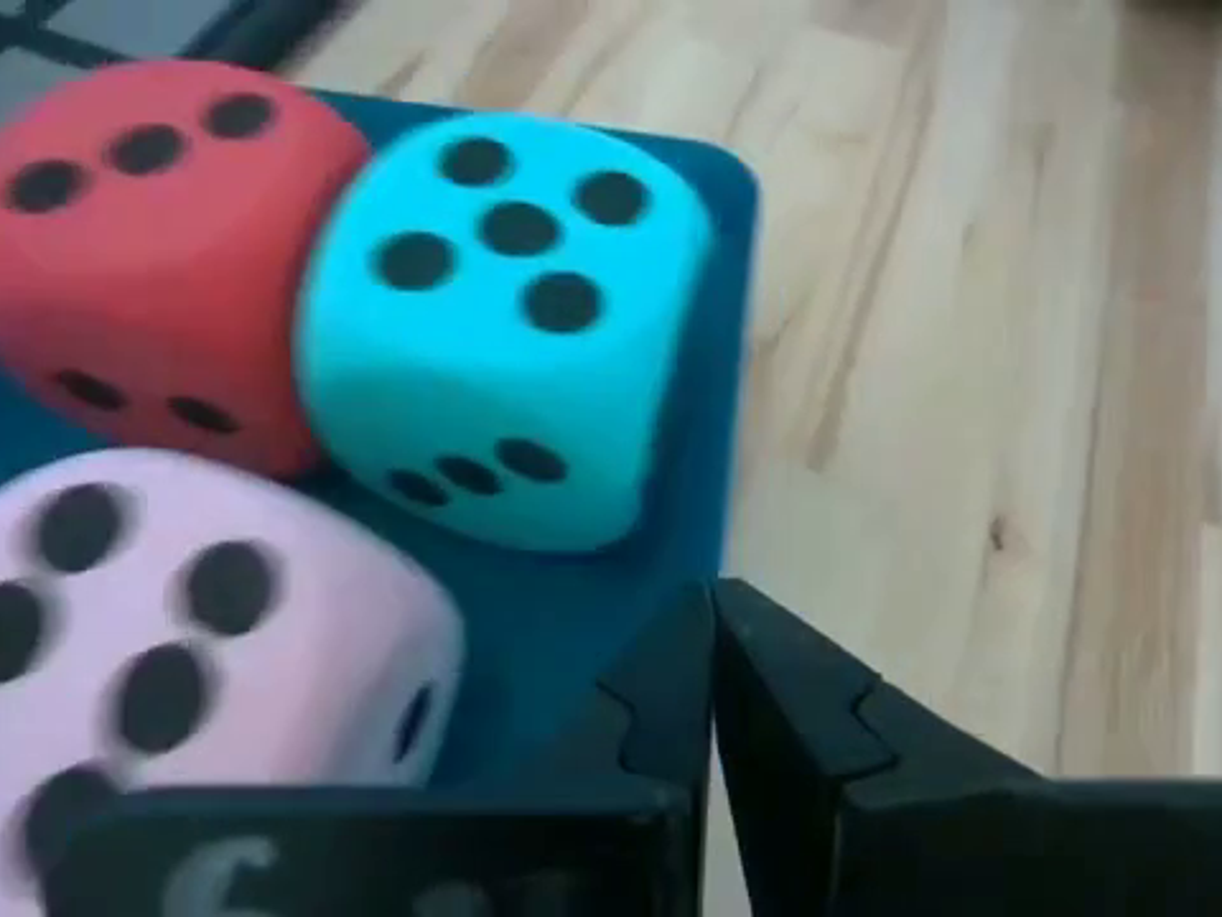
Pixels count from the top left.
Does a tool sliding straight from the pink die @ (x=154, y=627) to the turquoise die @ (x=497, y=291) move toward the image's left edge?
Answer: no
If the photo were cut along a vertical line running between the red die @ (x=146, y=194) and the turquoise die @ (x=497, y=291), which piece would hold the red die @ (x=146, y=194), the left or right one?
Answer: left
